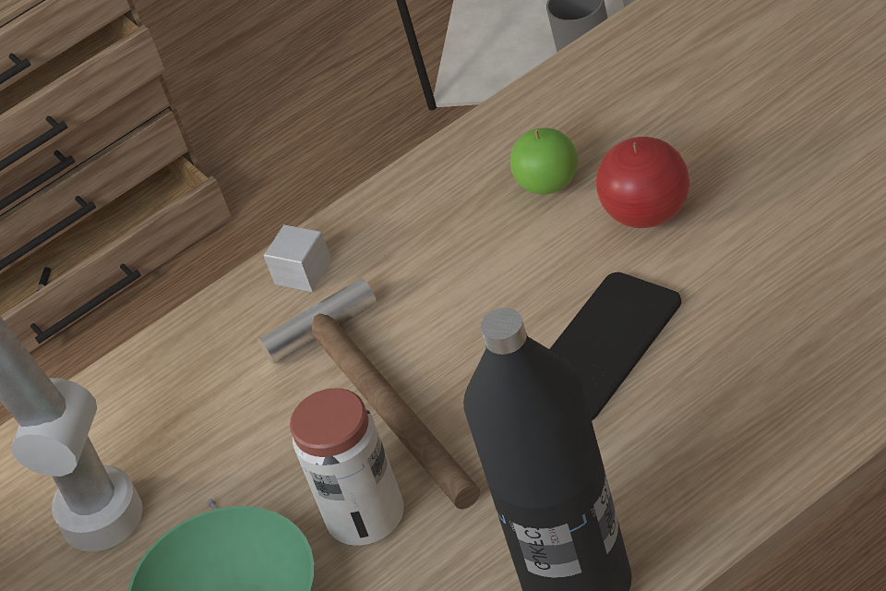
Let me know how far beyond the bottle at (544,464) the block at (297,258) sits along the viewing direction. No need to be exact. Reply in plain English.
Depth difference is 0.4 metres.
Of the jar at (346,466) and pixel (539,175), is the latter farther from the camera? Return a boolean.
true
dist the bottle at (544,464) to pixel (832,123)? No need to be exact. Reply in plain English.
Just about 0.6 metres.
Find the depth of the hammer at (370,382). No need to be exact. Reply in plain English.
2.0 metres from the camera.
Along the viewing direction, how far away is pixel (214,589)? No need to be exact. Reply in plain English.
The depth is 1.9 metres.
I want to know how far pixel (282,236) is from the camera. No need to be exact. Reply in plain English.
Somewhere near 2.1 metres.
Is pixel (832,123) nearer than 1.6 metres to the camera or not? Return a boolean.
false
